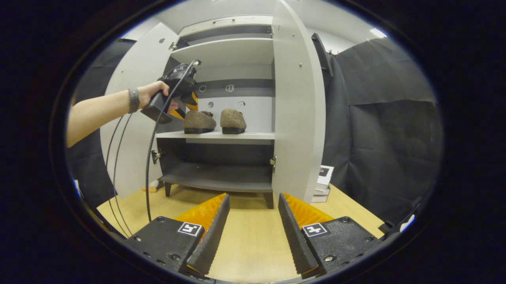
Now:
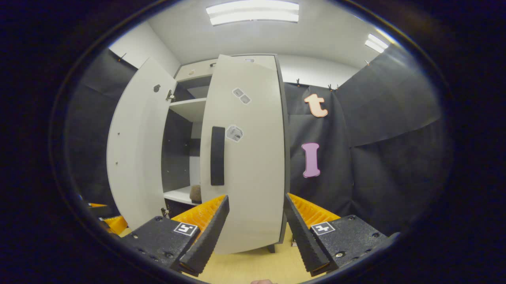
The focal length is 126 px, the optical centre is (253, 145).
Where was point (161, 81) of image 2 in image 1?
[166, 36]
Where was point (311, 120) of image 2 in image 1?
hidden
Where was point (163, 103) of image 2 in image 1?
[165, 51]
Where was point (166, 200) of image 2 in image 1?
[158, 141]
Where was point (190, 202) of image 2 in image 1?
[183, 133]
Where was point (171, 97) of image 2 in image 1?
[174, 47]
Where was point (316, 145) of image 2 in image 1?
hidden
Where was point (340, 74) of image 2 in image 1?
[341, 44]
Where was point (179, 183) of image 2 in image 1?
[174, 127]
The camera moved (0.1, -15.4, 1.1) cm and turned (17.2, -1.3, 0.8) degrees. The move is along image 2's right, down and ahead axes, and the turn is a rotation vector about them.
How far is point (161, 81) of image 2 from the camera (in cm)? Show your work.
Match in image 1: (166, 36)
Lens distortion: too large to triangulate
Estimated depth ≈ 36.3 cm
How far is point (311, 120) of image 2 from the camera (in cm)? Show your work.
Match in image 1: hidden, so can't triangulate
Estimated depth ≈ 94.0 cm
